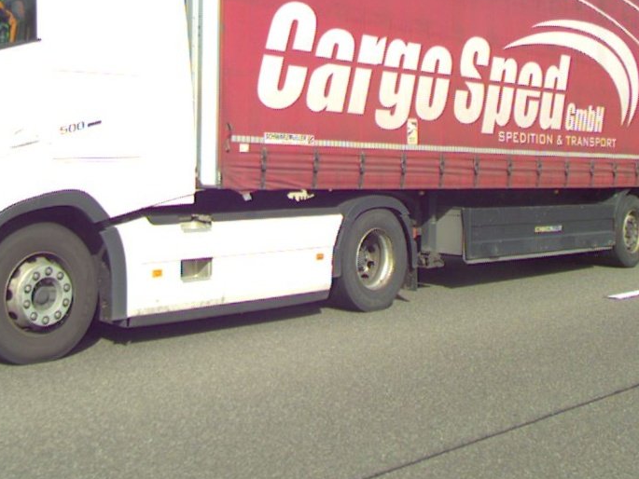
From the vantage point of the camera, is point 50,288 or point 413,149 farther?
point 413,149

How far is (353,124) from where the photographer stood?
868cm

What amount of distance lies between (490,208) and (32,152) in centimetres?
585

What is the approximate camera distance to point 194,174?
24.2 ft

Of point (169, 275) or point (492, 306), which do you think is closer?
point (169, 275)

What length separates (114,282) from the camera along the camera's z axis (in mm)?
6813

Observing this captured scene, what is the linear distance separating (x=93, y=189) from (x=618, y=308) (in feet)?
17.8

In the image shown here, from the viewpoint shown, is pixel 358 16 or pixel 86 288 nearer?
pixel 86 288

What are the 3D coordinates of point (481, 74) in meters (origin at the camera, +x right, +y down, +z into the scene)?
(1.75, -1.74, 10.27)

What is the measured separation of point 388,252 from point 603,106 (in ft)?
14.3

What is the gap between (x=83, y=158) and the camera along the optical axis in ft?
21.5

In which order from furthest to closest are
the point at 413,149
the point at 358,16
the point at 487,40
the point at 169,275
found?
1. the point at 487,40
2. the point at 413,149
3. the point at 358,16
4. the point at 169,275

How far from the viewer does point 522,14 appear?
1086 cm

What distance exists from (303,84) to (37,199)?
281 centimetres

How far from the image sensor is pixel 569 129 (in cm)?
1177

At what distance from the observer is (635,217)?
13.4 meters

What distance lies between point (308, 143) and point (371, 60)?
1210 mm

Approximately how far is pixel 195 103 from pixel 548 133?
5460 mm

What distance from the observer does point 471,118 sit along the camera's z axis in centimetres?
1013

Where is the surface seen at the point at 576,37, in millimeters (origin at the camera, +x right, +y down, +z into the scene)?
(3143, -2413, 11799)

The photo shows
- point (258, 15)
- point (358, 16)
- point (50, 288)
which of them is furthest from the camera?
point (358, 16)

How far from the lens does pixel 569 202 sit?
12901mm

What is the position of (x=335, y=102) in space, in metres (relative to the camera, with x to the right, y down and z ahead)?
(0.14, -1.21, 8.48)
